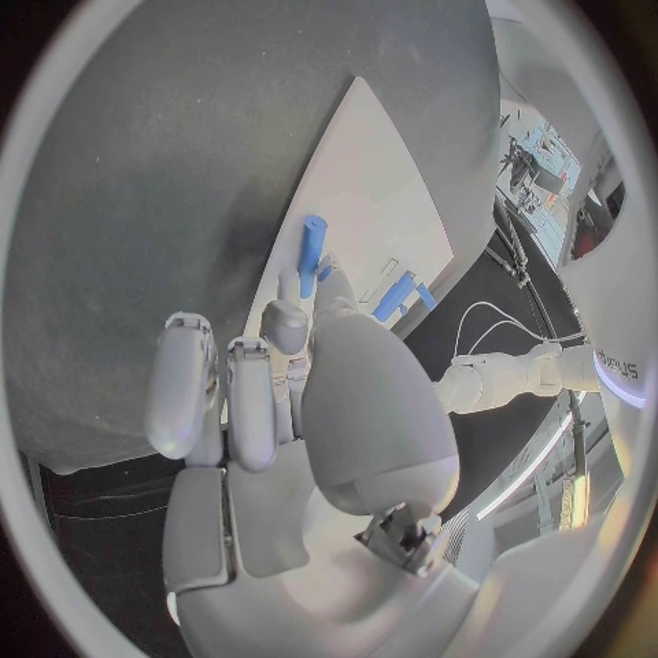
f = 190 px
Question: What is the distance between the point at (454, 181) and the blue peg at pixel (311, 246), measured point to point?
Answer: ~20 cm.

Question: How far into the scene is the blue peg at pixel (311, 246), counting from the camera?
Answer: ~11 cm.

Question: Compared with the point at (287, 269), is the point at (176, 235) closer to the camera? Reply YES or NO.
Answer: YES.

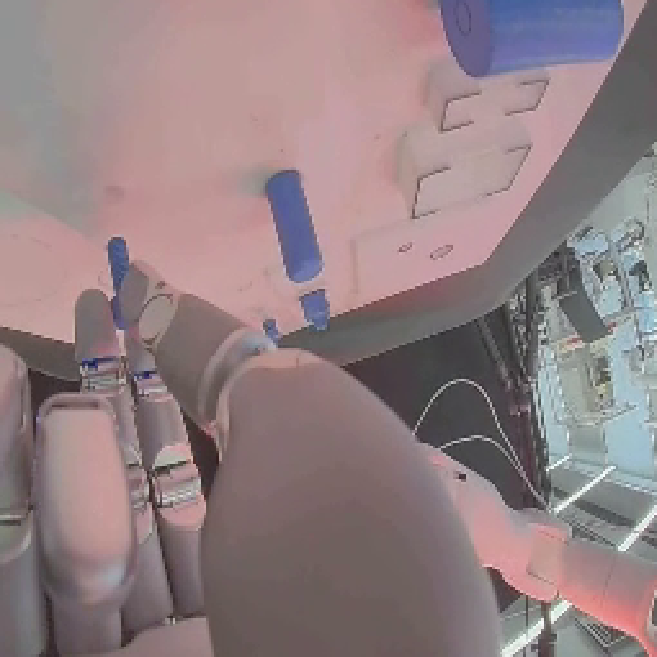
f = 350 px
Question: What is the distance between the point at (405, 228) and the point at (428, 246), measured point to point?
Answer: ~5 cm.

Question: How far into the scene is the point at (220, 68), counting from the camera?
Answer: ~10 cm.

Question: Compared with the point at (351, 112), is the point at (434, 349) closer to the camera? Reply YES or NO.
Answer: NO.

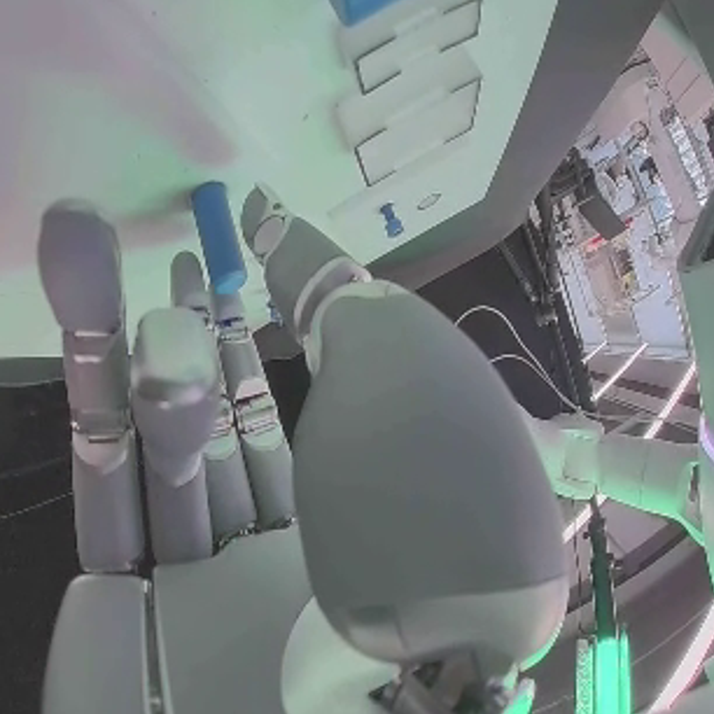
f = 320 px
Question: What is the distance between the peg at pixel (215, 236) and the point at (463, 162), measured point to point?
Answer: ~21 cm.

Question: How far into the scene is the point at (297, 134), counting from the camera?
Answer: ~13 cm.

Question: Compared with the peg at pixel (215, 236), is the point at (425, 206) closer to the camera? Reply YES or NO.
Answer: NO.

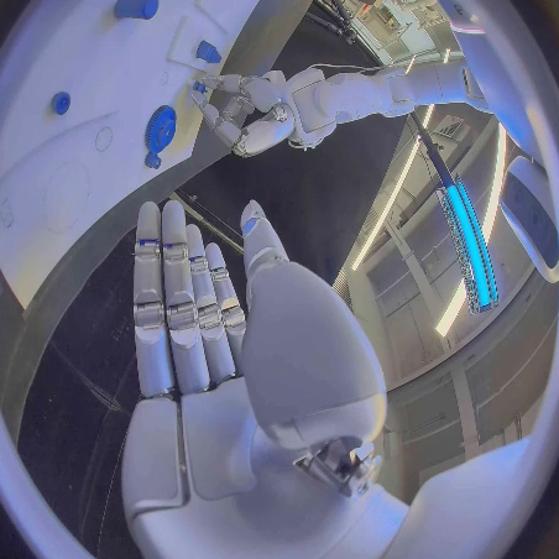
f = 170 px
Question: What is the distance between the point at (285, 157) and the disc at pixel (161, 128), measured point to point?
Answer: ~83 cm.

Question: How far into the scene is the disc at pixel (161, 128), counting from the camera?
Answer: ~16 cm.

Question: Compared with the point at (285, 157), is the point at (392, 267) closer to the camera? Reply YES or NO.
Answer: NO.

